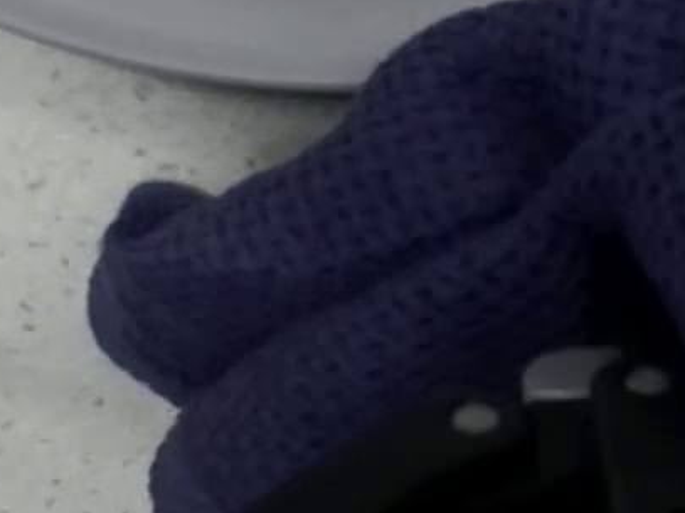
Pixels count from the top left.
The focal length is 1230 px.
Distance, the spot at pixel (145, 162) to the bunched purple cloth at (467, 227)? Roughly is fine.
~0.10 metres
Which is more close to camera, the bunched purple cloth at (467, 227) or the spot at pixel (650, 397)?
Going with the spot at pixel (650, 397).
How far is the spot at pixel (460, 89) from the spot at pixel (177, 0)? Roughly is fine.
Somewhere around 0.07 metres.
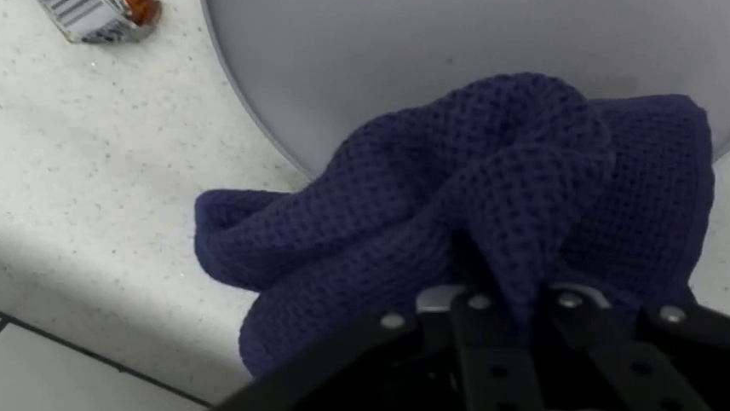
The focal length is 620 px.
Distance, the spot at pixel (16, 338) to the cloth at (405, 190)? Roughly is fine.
~0.37 metres
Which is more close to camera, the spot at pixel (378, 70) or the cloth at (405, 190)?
Going with the cloth at (405, 190).
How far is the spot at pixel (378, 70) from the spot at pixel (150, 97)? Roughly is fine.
Somewhere around 0.12 metres.
